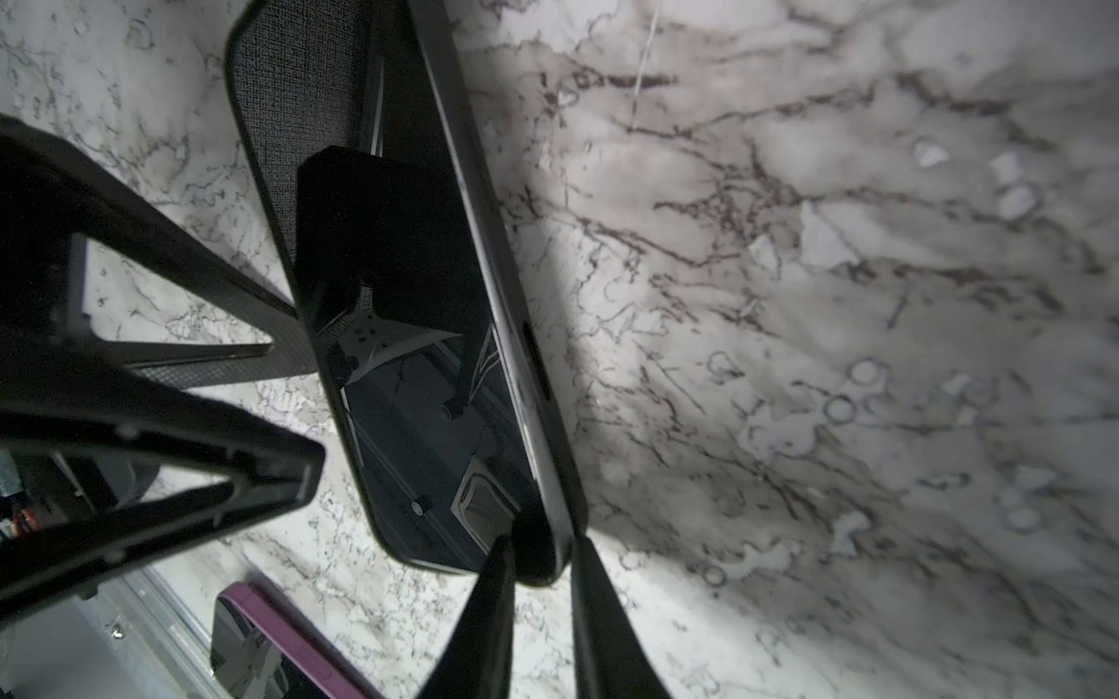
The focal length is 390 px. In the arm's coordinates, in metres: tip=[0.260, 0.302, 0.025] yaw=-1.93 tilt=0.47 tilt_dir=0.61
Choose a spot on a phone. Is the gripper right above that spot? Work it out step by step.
Phone: at (347, 93)
Where the gripper would land: (539, 559)
Offset right in the image ≈ -0.050 m
Offset up in the image ≈ 0.103 m
Image right, in the arm's axes = (cos(yaw), sin(yaw)) = (cos(-1.93), sin(-1.93)) = (-0.352, -0.936)
Image up, in the arm's axes = (-sin(yaw), cos(yaw)) = (0.936, -0.352)
Move = offset right × image right + offset up × image up = -0.050 × (-0.352, -0.936) + 0.103 × (0.936, -0.352) = (0.114, 0.011) m
New position = tip + move = (0.260, 0.302) + (0.114, 0.011) = (0.374, 0.313) m
Length of the move = √(0.114² + 0.011²) = 0.115 m
Lined up (within 0.02 m)? 0.115 ≥ 0.02, so no
